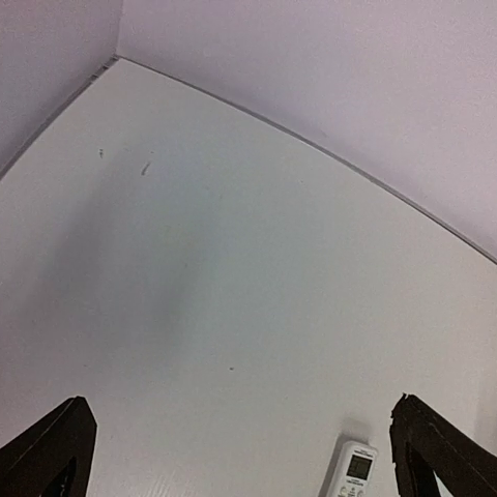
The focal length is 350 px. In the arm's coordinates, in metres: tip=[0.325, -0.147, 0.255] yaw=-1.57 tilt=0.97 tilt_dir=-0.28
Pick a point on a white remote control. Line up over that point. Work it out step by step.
White remote control: at (356, 461)
Going straight down, the gripper lands at: (143, 410)
Gap right in the picture ≈ 0.241 m
Gap up in the picture ≈ -0.066 m
Picture right, in the arm's axes = (cos(yaw), sin(yaw)) = (cos(-1.57), sin(-1.57)) = (0.001, -1.000)
Picture up, in the arm's axes = (-sin(yaw), cos(yaw)) = (1.000, 0.001)
Move = gap right × picture right + gap up × picture up = 0.241 × (0.001, -1.000) + (-0.066) × (1.000, 0.001) = (-0.066, -0.241) m
Goal = tip + move = (0.325, -0.147) + (-0.066, -0.241) = (0.259, -0.388) m
Length of the move = √((-0.066)² + (-0.241)²) = 0.250 m
Already lined up (within 0.02 m)? 0.250 ≥ 0.02, so no
